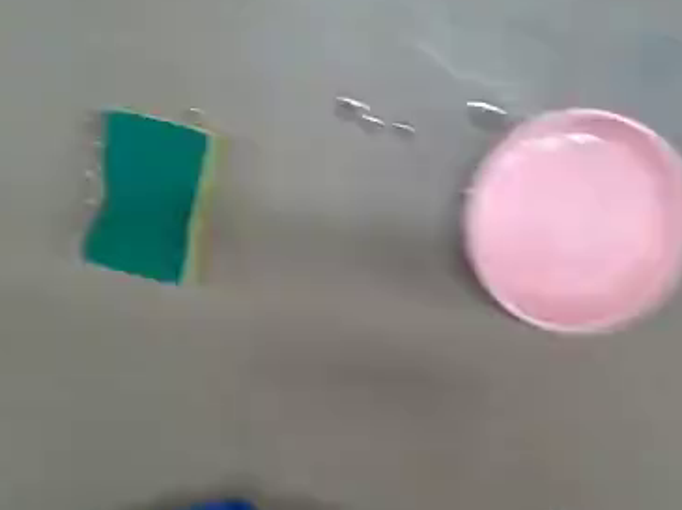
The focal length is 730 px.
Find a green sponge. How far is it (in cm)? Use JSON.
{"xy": [148, 234], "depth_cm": 47.9}
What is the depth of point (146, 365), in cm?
52.1
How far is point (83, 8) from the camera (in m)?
0.459
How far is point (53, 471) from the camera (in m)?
0.544
